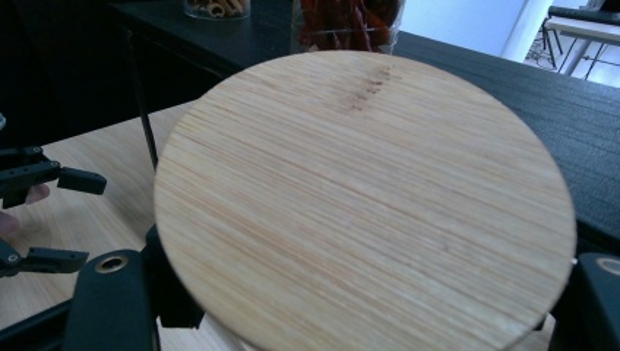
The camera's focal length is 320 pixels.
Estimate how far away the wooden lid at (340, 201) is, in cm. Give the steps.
True size ≈ 8.8 cm
Edges: (155, 201), (569, 201)
Size in the image = 569 − 155 = 414 px
Depth = focal length × true size ÷ size in the image = 320 × 8.8 ÷ 414 = 6.8 cm
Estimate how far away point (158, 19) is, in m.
0.279
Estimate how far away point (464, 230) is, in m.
0.062
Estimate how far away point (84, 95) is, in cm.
114.5
